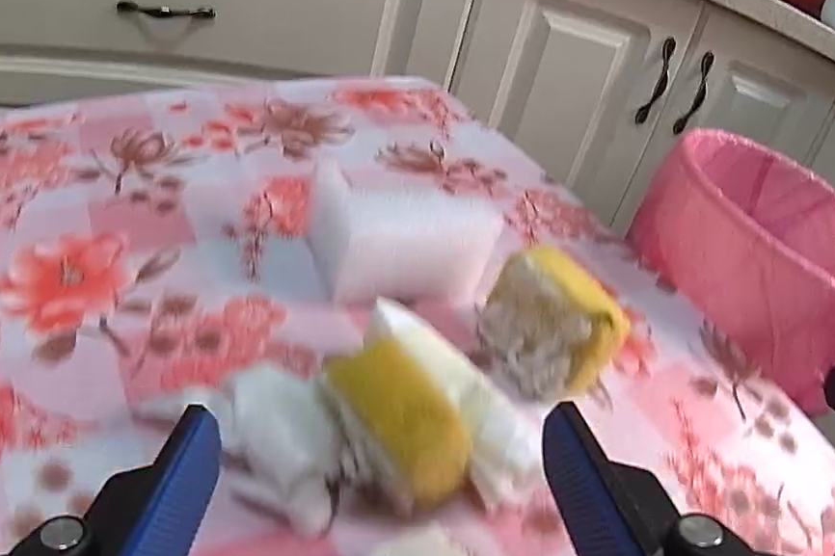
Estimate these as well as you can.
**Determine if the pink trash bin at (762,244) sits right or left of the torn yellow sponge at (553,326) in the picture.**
right

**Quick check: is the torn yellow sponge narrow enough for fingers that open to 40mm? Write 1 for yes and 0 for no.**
0

